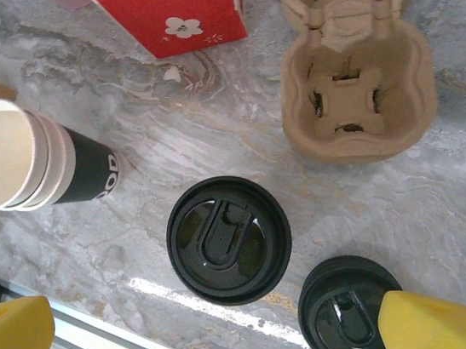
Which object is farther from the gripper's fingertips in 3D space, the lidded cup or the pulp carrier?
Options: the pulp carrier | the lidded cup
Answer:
the pulp carrier
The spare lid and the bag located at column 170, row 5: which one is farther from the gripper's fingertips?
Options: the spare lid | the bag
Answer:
the bag
